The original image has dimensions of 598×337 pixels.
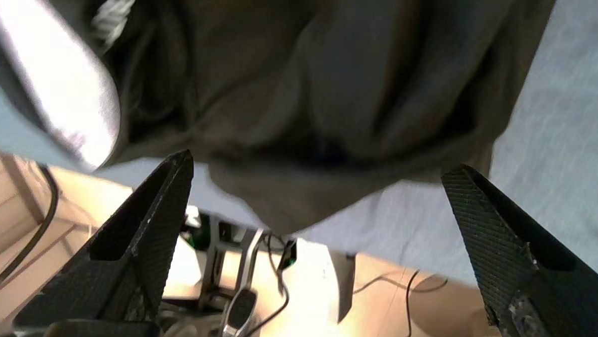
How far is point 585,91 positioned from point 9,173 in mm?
1755

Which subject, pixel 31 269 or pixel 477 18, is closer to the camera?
pixel 477 18

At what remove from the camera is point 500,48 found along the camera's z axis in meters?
0.131

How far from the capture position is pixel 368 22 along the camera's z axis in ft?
0.419

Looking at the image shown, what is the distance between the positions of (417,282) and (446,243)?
0.888 meters

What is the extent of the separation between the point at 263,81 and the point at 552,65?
0.127 m

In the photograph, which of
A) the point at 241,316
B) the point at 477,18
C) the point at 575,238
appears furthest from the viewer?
the point at 241,316

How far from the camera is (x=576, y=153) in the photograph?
0.160m

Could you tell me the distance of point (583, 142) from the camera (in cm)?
15.6

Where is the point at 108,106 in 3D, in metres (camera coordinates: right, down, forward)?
(-0.092, -0.030, 0.153)

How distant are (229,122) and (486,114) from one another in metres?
0.120

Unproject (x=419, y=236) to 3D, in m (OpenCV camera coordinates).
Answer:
(0.083, 0.047, 0.226)

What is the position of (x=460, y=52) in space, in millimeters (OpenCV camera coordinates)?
(63, -46, 127)

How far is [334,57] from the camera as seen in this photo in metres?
0.140

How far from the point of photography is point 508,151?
168 mm

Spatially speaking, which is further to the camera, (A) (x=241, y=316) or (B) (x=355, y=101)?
(A) (x=241, y=316)

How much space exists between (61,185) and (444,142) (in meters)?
1.565

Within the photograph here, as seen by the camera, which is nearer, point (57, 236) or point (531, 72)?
point (531, 72)

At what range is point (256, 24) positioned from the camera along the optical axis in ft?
0.480

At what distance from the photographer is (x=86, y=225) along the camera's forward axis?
139.6 centimetres

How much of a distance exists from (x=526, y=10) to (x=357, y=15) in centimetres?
6.5

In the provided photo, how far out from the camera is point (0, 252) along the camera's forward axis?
1334 mm

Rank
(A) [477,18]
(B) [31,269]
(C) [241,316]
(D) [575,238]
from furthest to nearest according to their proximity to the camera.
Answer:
1. (B) [31,269]
2. (C) [241,316]
3. (D) [575,238]
4. (A) [477,18]
